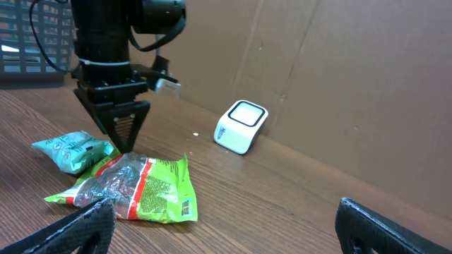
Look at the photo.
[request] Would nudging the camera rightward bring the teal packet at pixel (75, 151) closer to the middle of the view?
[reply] no
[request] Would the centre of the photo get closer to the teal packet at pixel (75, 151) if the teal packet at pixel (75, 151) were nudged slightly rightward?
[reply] yes
